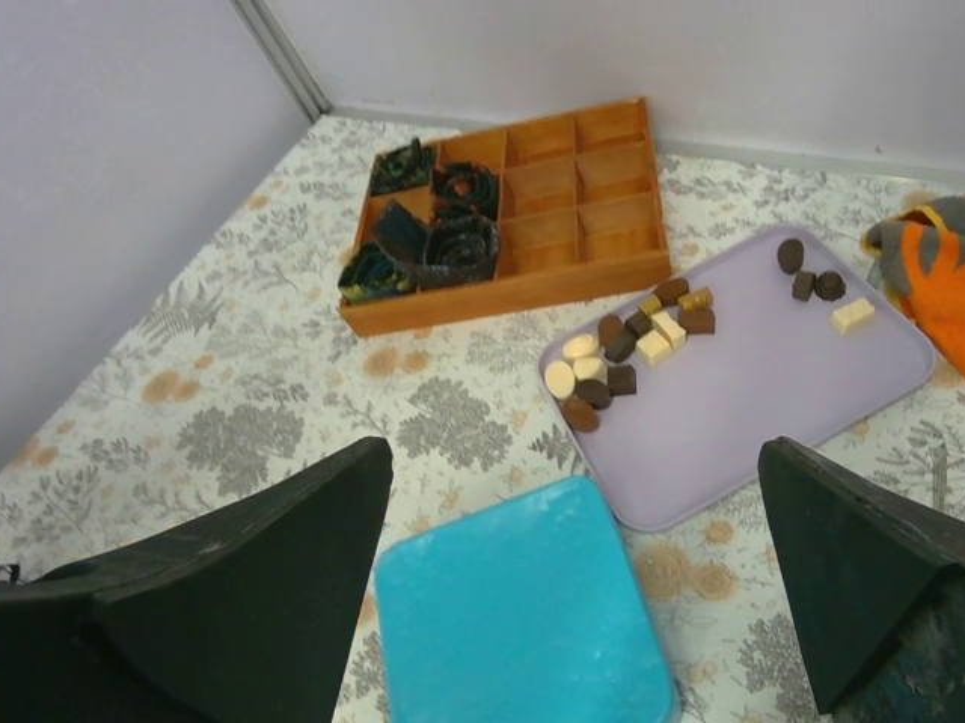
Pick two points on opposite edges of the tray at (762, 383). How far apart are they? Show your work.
Actual size ≈ 30.5 cm
Opposite edges: (583, 453), (873, 289)
Size in pixels = √((873 − 583)² + (453 − 289)²) = 333 px
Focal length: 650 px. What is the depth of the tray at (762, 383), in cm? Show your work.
Distance = focal length × actual size / size in pixels = 650 × 30.5 / 333 = 59.5 cm
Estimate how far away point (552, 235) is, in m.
0.711
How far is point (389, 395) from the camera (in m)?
0.663
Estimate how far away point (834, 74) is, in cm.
64.7
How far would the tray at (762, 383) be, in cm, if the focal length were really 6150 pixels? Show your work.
Distance = focal length × actual size / size in pixels = 6150 × 30.5 / 333 = 563.3 cm
